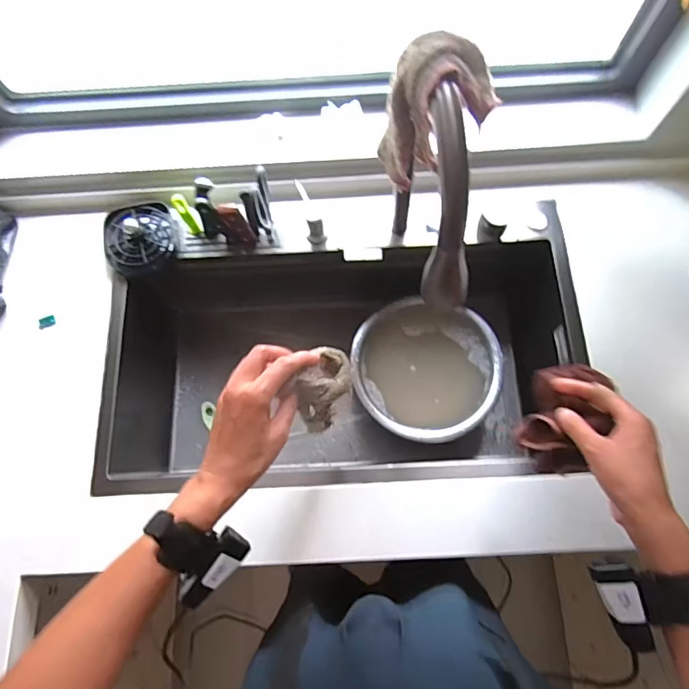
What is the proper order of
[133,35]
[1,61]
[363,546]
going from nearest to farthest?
[363,546] → [1,61] → [133,35]

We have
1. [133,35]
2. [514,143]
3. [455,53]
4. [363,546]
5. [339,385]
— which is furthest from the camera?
[514,143]

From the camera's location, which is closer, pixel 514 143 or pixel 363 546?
pixel 363 546

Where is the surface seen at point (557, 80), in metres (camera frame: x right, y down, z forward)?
(0.354, -0.439, 0.798)

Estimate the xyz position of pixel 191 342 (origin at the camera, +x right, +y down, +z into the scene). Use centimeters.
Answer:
(-31.6, -0.4, 99.2)

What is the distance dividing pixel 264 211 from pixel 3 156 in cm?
46.5

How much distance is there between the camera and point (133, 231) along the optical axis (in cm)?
77.7

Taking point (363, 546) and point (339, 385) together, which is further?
point (363, 546)

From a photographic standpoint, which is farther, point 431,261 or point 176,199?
point 176,199

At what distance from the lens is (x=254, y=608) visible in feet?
3.08

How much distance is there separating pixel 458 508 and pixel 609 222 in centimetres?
54.5

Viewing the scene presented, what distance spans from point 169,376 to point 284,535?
1.522ft

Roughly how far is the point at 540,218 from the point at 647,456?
0.50 meters

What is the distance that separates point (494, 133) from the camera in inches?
37.94

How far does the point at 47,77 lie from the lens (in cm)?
79.4

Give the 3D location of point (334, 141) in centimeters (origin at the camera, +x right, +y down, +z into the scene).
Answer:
(-1.6, -33.6, 79.3)

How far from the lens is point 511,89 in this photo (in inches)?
33.32

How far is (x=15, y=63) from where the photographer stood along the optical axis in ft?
2.48

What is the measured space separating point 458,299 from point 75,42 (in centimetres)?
77.5

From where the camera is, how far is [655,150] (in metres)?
0.75

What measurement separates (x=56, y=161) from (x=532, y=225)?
84.8 centimetres

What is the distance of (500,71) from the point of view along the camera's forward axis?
0.80 metres

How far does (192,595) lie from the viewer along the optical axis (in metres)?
0.43
